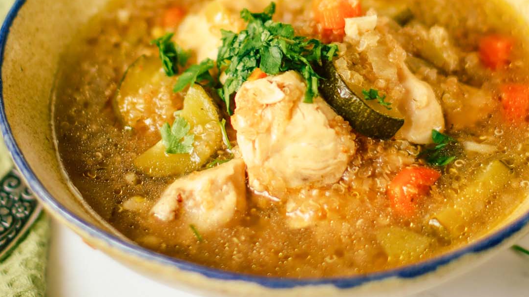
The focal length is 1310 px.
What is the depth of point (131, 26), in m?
0.44
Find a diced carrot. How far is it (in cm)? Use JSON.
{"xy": [411, 188], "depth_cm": 37.2}
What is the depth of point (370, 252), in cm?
35.7
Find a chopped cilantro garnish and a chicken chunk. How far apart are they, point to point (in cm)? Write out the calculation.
Chopped cilantro garnish: at (268, 53), depth ≈ 37.8 cm
Chicken chunk: at (390, 76), depth ≈ 38.2 cm
Gap in the image plane ≈ 3.6 cm
Depth gap = 38.2 - 37.8 = 0.4 cm
Distance = sqrt(gap in the image plane^2 + depth gap^2) = sqrt(3.6^2 + 0.4^2) = 3.6 cm
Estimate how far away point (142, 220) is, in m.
0.37
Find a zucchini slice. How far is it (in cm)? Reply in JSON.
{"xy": [201, 132], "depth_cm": 38.7}
